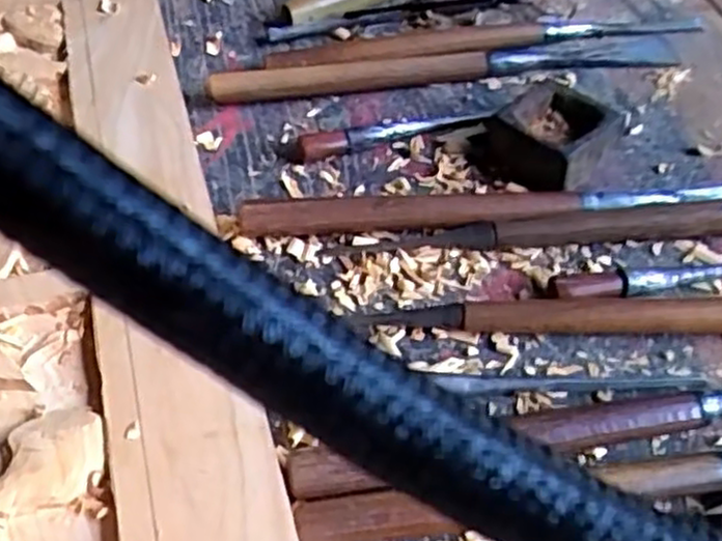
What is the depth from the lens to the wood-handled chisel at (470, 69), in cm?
43.9
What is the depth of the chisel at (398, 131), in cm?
41.2
